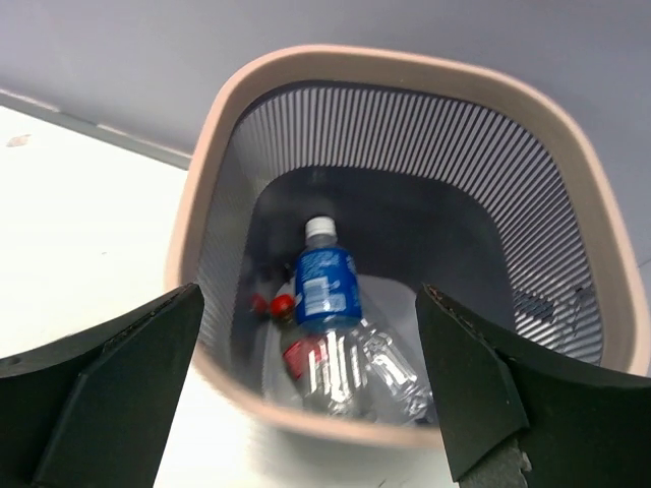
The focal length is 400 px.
- Determine the axial distance between the fingertips and the bottle at (333, 380). Use centimetres. Round it.
- 5 cm
- Does the end effector need a leftward or rightward shift to align with the bottle at (333, 380)?
- right
